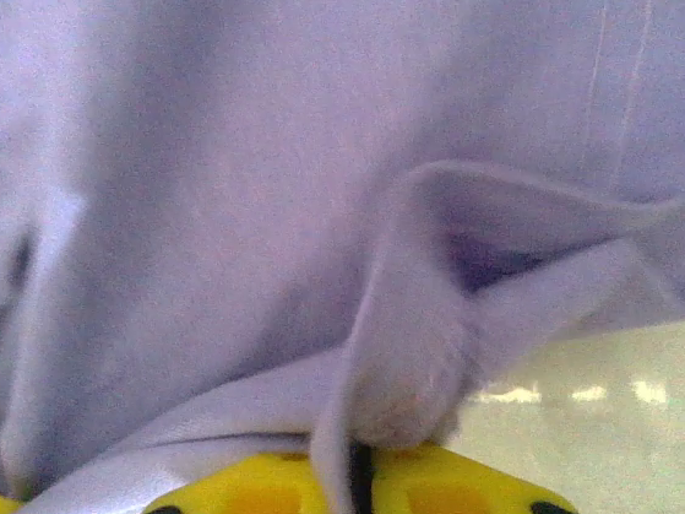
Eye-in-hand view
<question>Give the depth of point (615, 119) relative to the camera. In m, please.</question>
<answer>around 0.088m</answer>
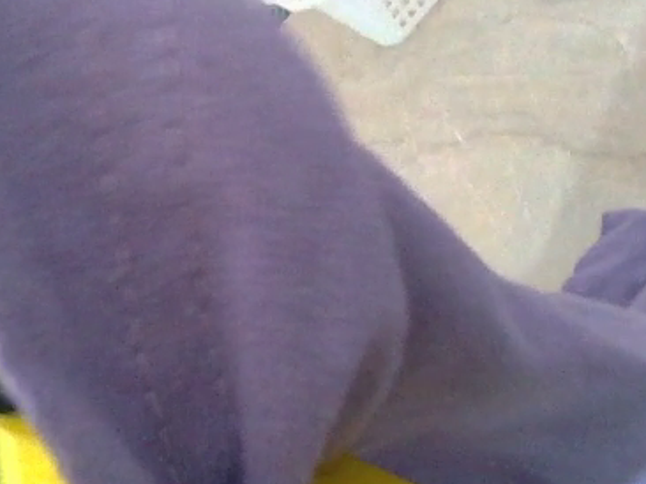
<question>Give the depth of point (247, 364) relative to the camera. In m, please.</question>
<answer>around 0.066m</answer>
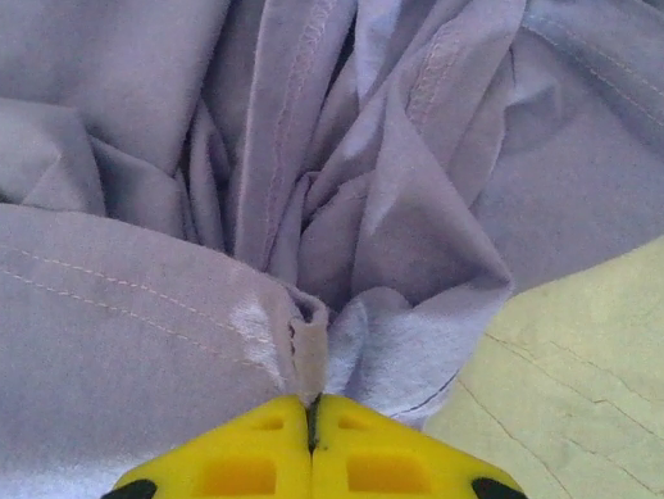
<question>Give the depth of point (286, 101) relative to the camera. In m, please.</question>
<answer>around 0.142m</answer>
